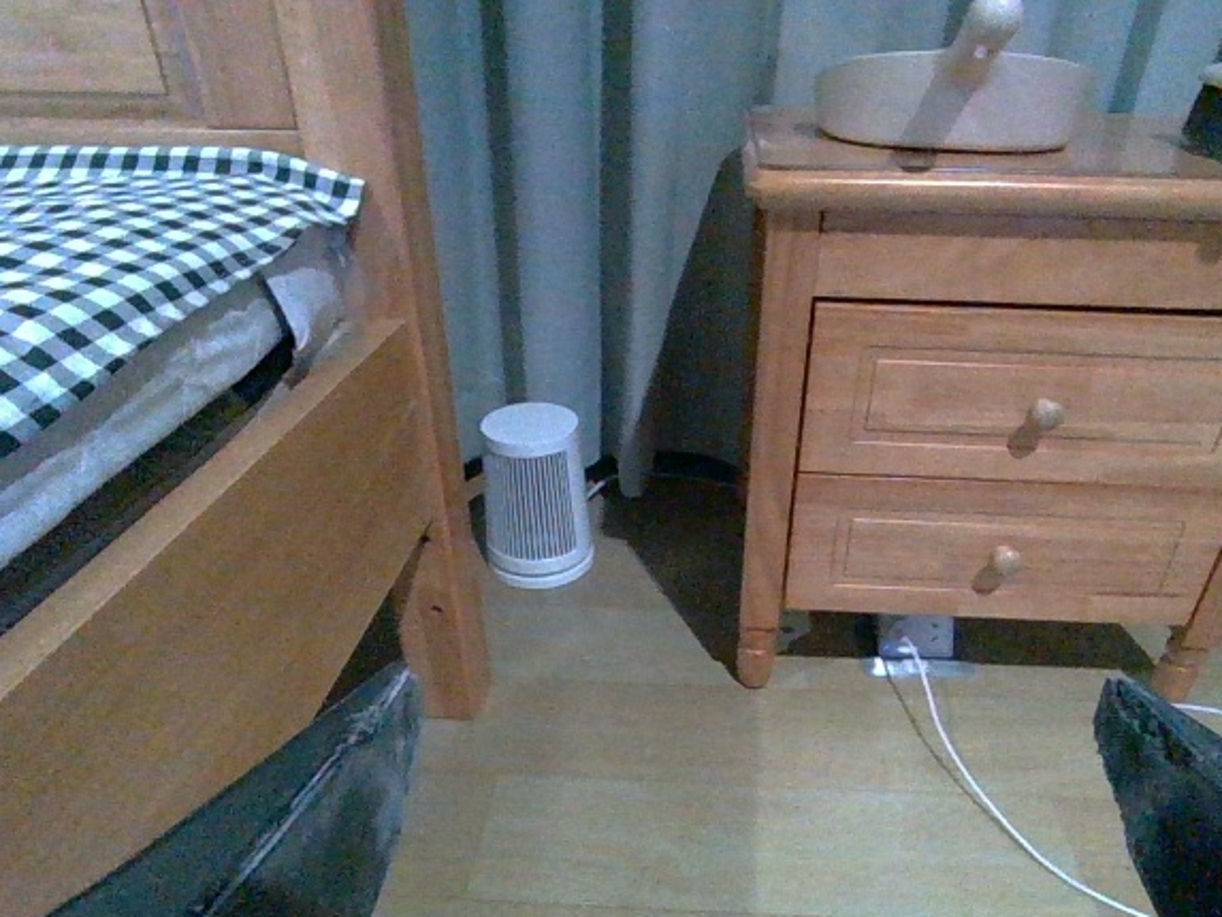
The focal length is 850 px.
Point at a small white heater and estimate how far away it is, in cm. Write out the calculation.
Pixel: (534, 493)
Opposite edges: (534, 401), (541, 587)
Apparent span = √((541 − 534)² + (587 − 401)²) = 186 px
Physical span ≈ 22.6 cm
Depth = focal length × physical span ÷ apparent span = 850 × 22.6 ÷ 186 = 103.3 cm
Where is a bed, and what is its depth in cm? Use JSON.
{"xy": [131, 254], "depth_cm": 38.1}
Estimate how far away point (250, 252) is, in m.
0.435
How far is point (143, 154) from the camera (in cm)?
50.7
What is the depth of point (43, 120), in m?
0.547
